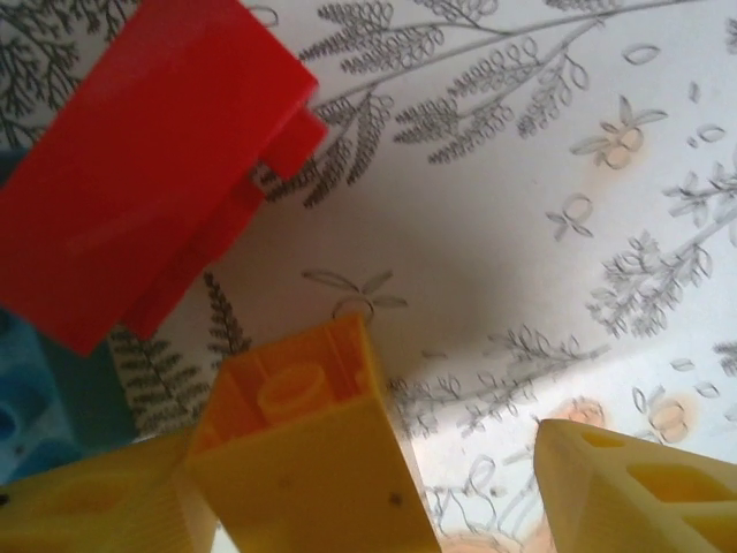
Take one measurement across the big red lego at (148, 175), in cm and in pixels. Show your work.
Real size ≈ 4.7 cm
Endpoints: (31, 322), (266, 29)
Size in pixels = √((266 - 31)² + (322 - 29)²) = 376 px
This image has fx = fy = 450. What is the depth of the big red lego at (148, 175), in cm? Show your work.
Distance = focal length × real size / size in pixels = 450 × 4.7 / 376 = 5.6 cm
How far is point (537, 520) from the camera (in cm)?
12.3
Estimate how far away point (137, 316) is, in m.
0.063
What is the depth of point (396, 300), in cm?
9.6
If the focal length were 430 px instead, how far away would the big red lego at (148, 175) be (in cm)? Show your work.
Distance = focal length × real size / size in pixels = 430 × 4.7 / 376 = 5.4 cm
